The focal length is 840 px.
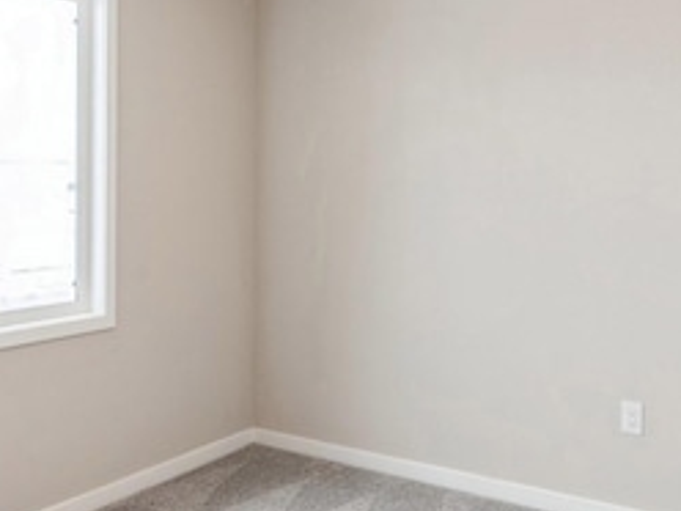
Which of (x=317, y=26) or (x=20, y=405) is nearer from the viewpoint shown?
(x=20, y=405)

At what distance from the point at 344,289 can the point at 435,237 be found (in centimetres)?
57

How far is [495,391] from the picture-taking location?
365 centimetres

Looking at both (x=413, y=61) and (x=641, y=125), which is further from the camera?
(x=413, y=61)

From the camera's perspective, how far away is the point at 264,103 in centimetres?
427

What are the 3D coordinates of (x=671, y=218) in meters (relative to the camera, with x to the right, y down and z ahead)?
(1.27, -0.15, 3.13)

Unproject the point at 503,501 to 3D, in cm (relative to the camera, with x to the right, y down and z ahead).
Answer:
(70, 102, 363)

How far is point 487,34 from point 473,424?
169cm

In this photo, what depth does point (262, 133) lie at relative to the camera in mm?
4295

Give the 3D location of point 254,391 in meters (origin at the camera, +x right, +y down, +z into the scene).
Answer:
(-0.43, 0.68, 4.46)

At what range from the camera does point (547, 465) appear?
354cm

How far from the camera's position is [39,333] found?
338 centimetres

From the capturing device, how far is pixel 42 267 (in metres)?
3.52

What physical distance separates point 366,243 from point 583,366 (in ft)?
3.78

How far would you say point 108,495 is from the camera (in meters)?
3.68

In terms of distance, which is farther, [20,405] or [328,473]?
[328,473]

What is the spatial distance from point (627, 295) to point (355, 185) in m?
1.37

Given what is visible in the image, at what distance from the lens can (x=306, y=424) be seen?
428 centimetres

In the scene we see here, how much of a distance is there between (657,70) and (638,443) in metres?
1.45

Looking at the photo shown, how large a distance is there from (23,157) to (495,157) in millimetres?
1927

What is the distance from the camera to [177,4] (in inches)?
150
